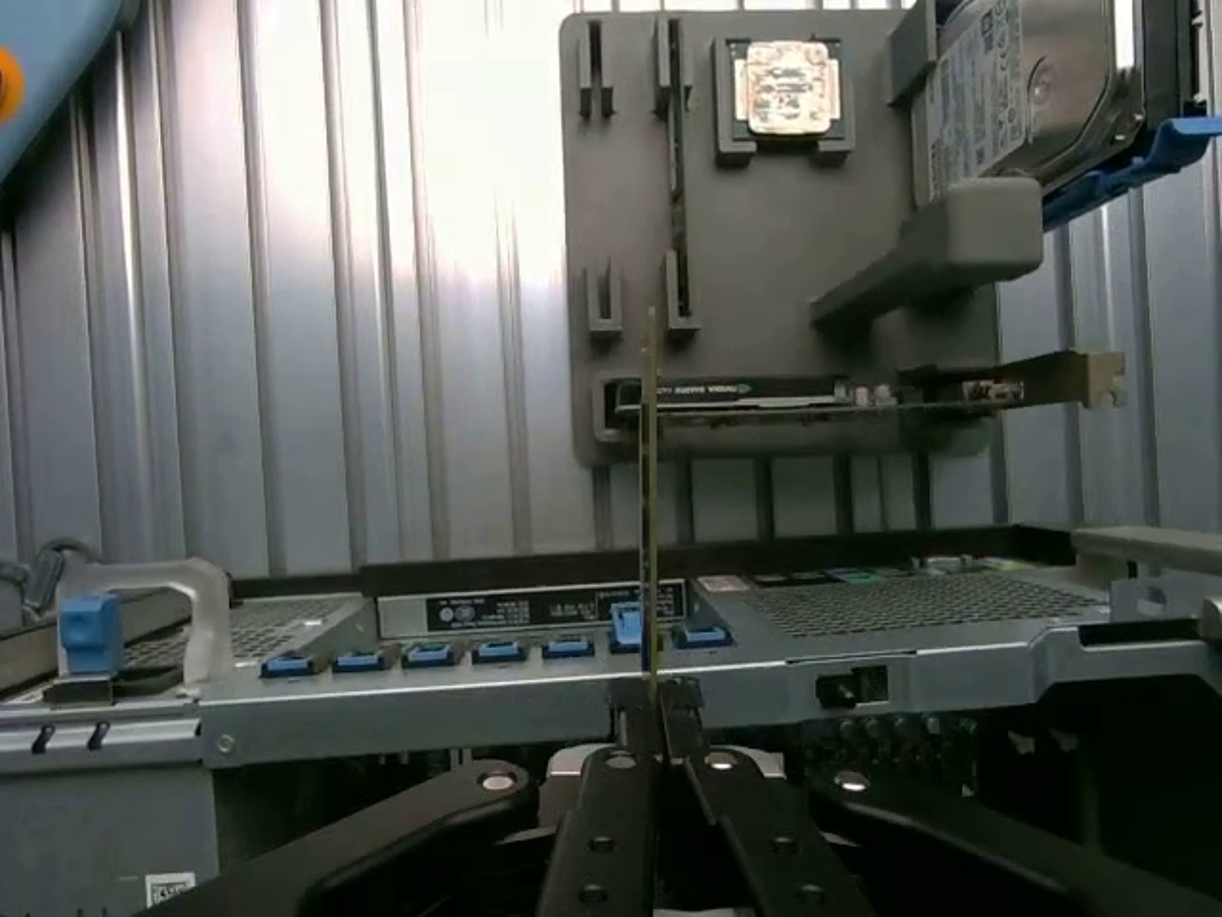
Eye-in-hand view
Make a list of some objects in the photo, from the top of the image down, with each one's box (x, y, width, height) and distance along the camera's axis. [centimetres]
silver hard drive: [913, 0, 269, 204]; 25.3 cm
gray plastic holder board: [559, 10, 438, 454]; 36.0 cm
cpu processor: [726, 38, 122, 109]; 34.8 cm

